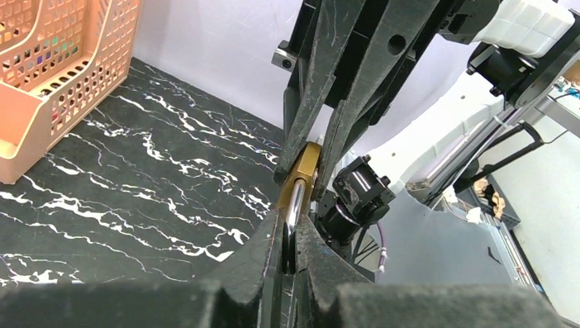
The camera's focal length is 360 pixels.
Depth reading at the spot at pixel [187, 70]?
770 mm.
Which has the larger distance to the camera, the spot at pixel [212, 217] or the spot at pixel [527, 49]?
The spot at pixel [212, 217].
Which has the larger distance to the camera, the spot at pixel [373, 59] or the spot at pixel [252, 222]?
The spot at pixel [252, 222].
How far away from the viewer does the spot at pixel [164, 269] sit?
429 mm.
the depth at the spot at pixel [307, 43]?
199 mm.
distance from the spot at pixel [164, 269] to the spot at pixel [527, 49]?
504 mm.
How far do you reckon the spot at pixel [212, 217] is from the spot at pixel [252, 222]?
63 mm.
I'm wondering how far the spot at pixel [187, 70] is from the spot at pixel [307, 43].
629 mm.
